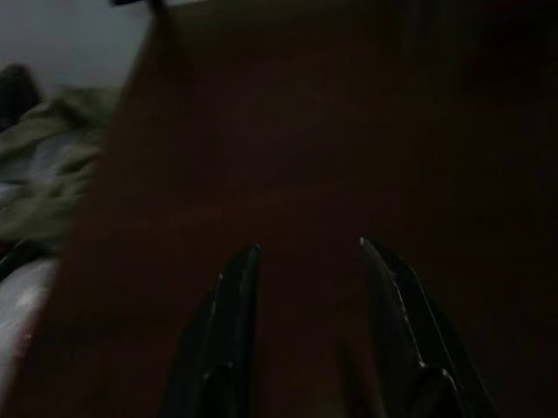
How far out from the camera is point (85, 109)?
0.916 m

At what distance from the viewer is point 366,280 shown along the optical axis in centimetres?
9.9

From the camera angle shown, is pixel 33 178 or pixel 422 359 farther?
pixel 33 178

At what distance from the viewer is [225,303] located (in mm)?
77

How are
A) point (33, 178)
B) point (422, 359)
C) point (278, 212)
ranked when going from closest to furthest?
point (422, 359), point (278, 212), point (33, 178)

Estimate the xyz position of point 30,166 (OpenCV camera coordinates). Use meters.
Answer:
(-0.621, -0.100, 0.882)

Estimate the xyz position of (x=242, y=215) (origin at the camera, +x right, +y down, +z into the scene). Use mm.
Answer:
(-24, 5, 221)

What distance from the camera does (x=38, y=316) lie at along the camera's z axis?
0.194m

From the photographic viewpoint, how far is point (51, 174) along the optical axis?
84.8 centimetres

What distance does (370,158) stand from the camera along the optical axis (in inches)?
9.84

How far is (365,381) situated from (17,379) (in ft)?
0.567

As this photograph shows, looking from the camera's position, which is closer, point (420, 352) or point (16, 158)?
point (420, 352)

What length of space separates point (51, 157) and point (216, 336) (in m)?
1.009

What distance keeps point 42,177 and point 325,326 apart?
945mm

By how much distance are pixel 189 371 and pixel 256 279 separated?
27 millimetres

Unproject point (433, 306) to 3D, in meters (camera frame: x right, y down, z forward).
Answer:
(0.032, 0.021, 0.076)

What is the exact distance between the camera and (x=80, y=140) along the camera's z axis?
908 mm

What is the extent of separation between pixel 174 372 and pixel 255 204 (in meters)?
0.161

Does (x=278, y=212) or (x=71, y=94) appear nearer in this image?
(x=278, y=212)

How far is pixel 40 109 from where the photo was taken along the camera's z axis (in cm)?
93.5

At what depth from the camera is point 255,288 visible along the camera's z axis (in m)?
0.087

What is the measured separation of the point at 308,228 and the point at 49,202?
0.759m

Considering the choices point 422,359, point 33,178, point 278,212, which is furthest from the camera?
point 33,178
